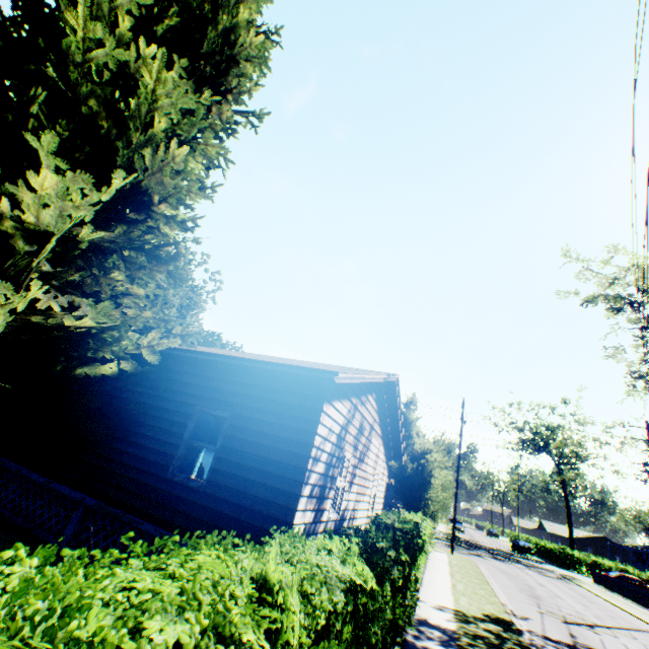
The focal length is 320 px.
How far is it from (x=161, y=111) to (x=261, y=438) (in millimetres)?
7234

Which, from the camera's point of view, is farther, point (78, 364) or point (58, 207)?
point (78, 364)

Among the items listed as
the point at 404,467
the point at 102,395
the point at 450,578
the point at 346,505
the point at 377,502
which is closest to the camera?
the point at 102,395

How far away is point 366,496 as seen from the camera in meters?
11.4

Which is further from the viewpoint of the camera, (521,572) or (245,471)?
(521,572)

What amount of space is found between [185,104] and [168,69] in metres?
3.42

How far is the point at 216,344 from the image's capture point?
35.3 meters

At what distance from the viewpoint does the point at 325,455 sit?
711cm

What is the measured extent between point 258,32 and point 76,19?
26.5 feet

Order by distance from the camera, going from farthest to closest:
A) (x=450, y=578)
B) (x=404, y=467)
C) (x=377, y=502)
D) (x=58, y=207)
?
(x=404, y=467), (x=450, y=578), (x=377, y=502), (x=58, y=207)

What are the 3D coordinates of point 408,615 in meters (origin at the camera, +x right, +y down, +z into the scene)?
(1.90, 6.60, 7.37)

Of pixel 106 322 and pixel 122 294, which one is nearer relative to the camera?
pixel 106 322

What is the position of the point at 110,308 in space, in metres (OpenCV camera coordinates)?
(-3.89, -0.29, 5.89)

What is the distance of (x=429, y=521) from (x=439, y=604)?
22.3 ft

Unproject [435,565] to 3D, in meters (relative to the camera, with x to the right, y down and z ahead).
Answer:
(6.02, 13.06, 17.59)

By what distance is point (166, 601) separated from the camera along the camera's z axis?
1.79 m

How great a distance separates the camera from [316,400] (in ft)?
22.6

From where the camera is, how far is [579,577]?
35562 millimetres

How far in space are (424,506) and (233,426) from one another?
16356 millimetres

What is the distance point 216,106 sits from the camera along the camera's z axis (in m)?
10.7

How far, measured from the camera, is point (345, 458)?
9.12 meters

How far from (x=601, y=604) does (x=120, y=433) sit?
30.6 meters

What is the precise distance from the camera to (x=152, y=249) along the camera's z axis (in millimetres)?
6617
